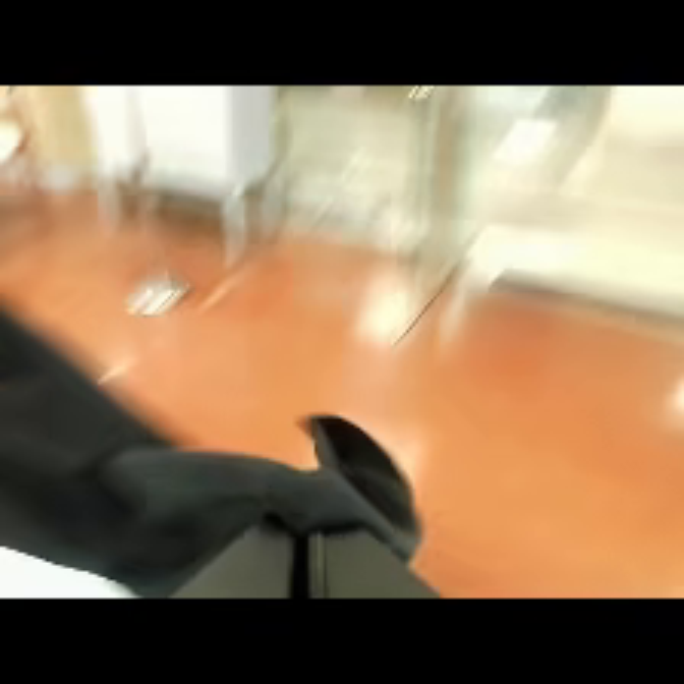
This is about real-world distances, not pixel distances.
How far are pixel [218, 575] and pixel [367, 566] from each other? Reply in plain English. About 3.1 centimeters.
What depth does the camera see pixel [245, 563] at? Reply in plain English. That's 14.7 centimeters.
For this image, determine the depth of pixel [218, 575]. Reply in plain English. 14.0 centimeters, roughly.
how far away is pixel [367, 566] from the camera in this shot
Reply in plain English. Its depth is about 14.6 centimeters.
